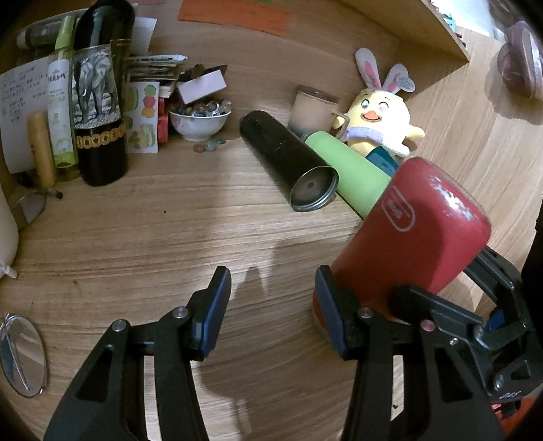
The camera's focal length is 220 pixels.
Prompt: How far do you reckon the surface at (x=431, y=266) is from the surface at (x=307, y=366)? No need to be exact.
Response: 10 cm

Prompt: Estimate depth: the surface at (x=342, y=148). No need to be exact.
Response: 28 cm

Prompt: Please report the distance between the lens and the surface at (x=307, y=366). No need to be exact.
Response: 12 cm

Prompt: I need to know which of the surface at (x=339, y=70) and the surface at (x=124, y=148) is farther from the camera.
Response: The surface at (x=339, y=70)

